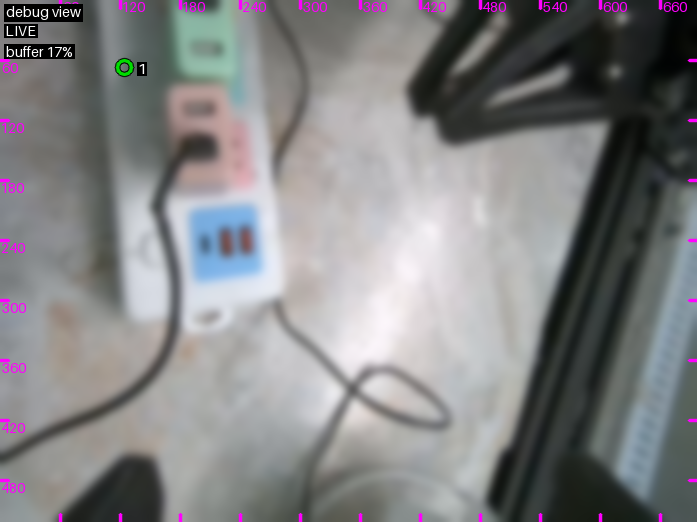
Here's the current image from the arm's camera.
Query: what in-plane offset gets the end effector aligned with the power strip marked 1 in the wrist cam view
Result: 112 mm to the left; 38 mm up
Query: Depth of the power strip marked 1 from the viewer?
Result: 231 mm
